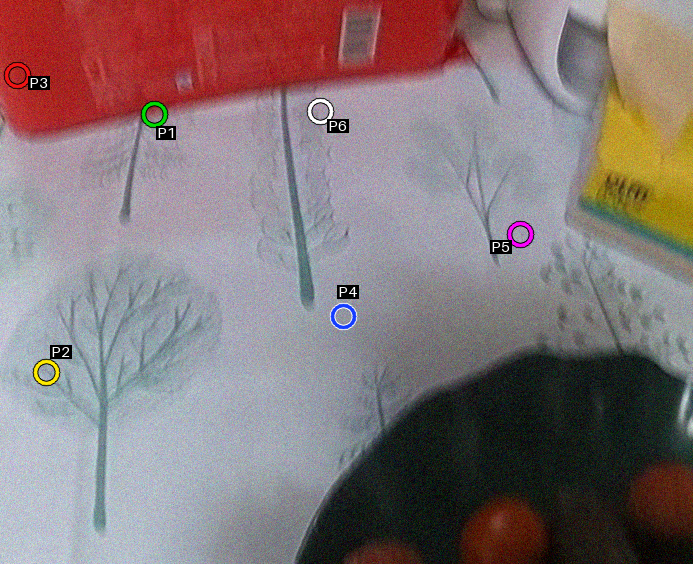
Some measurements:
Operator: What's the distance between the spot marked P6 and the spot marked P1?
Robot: 9.6cm
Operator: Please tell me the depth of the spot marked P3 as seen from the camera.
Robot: 28.1cm
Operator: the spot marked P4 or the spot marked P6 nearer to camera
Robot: the spot marked P4
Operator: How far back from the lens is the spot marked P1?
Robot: 33.8cm
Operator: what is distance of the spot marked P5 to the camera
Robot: 28.8cm
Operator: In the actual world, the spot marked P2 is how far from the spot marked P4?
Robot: 12.7cm
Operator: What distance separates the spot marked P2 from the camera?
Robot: 23.1cm
